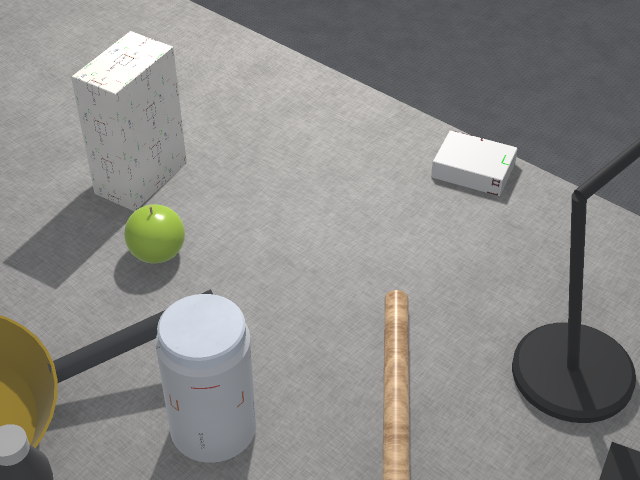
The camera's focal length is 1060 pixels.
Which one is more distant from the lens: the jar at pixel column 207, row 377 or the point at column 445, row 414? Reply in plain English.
I'd go with the point at column 445, row 414.
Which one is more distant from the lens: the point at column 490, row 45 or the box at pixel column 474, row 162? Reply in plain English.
I'd go with the point at column 490, row 45.
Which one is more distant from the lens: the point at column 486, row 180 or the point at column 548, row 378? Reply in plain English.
I'd go with the point at column 486, row 180.
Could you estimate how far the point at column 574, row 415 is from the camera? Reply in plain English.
Somewhere near 39.9 inches.
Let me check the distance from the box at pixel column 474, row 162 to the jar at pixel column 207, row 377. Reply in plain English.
I get 19.7 inches.
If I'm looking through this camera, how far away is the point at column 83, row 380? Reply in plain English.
Its depth is about 41.8 inches.
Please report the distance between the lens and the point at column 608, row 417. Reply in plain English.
About 40.2 inches from the camera.
